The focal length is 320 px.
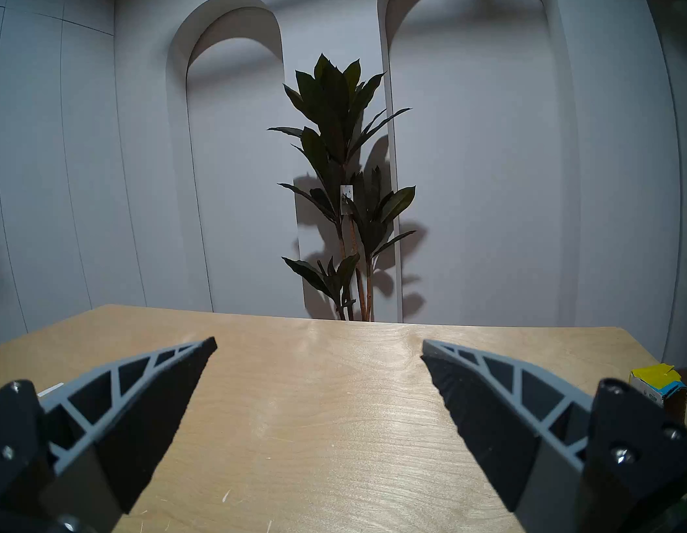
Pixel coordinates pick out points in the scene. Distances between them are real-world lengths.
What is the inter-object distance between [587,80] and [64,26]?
8.826 feet

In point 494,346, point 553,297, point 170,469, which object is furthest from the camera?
point 553,297

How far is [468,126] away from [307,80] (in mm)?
819

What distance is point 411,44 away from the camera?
1455 millimetres

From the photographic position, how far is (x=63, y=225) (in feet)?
4.86

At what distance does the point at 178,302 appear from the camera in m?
1.99

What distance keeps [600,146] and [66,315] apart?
2.73 metres

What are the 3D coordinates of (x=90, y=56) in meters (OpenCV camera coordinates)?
(-1.526, -1.271, 1.507)

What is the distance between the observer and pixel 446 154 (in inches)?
60.21

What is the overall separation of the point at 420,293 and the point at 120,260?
1.85 metres

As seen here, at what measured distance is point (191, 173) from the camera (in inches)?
75.52

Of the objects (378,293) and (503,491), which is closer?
(503,491)

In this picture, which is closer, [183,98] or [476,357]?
[476,357]

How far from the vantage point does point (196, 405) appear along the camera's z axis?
1.224 ft

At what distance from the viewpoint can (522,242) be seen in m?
1.51

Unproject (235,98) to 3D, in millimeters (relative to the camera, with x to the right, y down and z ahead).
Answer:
(-635, -1000, 1761)

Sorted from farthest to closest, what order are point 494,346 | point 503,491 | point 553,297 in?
1. point 553,297
2. point 494,346
3. point 503,491

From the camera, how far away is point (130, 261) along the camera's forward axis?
1924 mm

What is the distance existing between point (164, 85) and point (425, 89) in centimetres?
148.4

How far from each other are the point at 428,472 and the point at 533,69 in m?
1.72

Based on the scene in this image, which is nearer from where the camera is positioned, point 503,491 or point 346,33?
point 503,491

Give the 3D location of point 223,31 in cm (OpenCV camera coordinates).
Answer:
(-71.5, -143.0, 168.9)

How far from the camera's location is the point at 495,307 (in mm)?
1621
